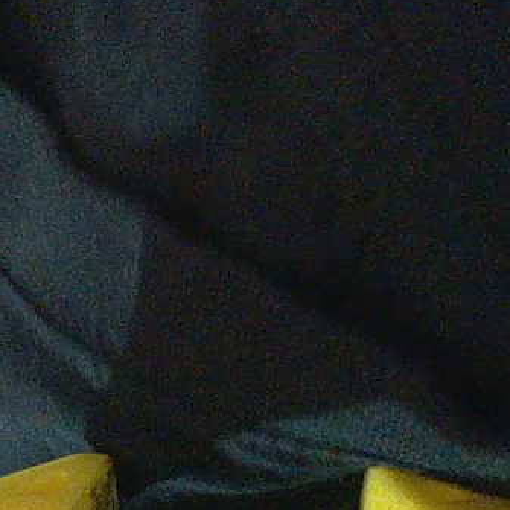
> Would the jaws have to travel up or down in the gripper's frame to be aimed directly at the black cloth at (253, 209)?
up
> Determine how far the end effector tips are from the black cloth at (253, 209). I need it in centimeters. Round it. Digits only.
4
